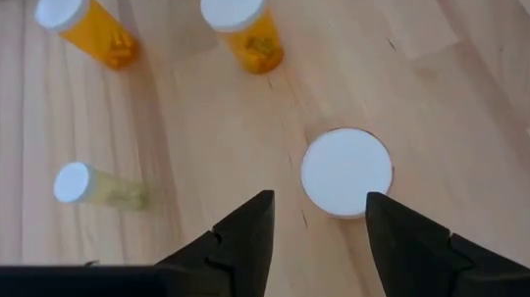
Give me the longest visible dimension of the small pale bottle at 84,184.
Answer:
63 mm
Please work out how wide the small pale bottle at 84,184 is.
Answer:
23 mm
What's the camera depth reading for the small pale bottle at 84,184?
Answer:
195 mm
